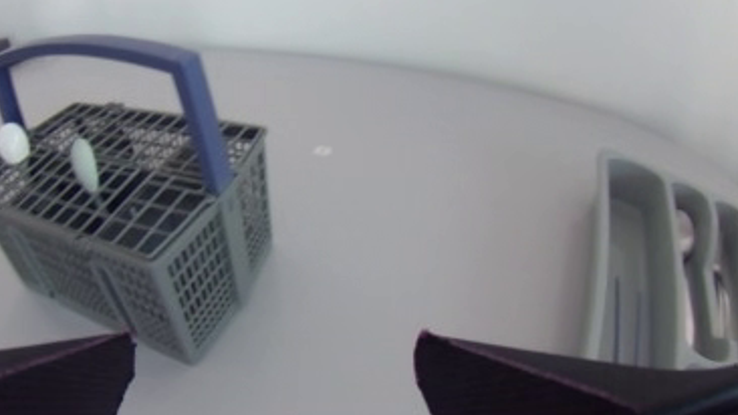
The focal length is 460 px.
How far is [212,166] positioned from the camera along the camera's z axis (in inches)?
10.15

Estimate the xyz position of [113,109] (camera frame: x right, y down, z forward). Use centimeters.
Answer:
(-22.3, -9.1, 35.6)

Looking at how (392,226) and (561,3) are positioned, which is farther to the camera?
(561,3)

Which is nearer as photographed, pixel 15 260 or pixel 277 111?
pixel 15 260

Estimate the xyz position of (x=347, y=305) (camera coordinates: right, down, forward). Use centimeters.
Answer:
(-1.6, 7.8, 36.2)

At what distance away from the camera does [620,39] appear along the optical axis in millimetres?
599

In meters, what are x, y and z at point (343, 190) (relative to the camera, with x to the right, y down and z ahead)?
(-0.026, -0.018, 0.471)

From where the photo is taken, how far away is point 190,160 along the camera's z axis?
298mm

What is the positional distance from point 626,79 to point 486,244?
442mm

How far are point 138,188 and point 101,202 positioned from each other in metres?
0.03

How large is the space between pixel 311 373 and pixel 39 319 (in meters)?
0.25

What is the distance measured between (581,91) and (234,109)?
21.16 inches

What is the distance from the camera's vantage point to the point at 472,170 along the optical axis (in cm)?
51.4

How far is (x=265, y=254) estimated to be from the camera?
39.0 centimetres

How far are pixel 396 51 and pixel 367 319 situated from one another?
0.50 meters

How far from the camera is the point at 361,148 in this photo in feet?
1.75

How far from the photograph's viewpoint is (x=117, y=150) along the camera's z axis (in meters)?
0.31

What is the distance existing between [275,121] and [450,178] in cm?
23.4

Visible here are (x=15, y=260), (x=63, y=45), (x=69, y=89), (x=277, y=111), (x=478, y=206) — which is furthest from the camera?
(x=69, y=89)

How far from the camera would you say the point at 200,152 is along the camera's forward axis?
0.25 m

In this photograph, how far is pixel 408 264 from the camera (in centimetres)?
39.8

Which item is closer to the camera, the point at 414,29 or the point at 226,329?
the point at 226,329

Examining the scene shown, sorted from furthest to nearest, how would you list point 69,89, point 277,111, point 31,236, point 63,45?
point 69,89 → point 277,111 → point 31,236 → point 63,45
